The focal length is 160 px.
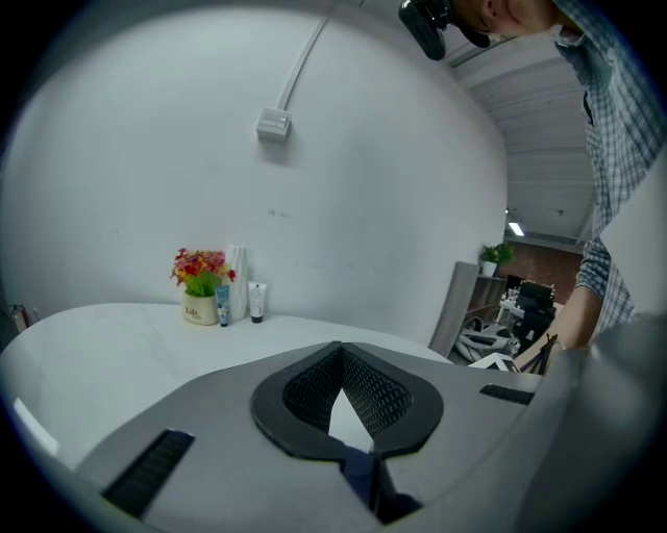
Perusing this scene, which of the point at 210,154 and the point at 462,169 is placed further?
the point at 462,169

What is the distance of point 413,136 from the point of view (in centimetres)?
53.0

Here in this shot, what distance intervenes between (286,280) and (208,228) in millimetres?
282

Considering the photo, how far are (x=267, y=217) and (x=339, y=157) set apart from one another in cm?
30.1

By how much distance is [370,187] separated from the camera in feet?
1.700

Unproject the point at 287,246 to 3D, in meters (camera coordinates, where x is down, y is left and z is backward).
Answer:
(-0.063, 0.154, -0.468)

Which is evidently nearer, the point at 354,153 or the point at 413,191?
the point at 354,153

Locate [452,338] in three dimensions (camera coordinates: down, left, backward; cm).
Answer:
(42.3, -67.5, -75.3)

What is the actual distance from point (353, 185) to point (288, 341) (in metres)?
0.515

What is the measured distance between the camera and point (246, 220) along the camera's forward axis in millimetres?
410

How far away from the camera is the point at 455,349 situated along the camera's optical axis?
0.804 metres

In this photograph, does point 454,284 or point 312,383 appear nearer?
point 312,383

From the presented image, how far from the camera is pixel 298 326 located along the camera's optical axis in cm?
44.3

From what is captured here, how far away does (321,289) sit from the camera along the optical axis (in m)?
0.540

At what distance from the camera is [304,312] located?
0.536 metres

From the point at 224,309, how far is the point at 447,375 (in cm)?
44.8

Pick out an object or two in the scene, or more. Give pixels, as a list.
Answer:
- table (94, 344)

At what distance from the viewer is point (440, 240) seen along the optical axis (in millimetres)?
708
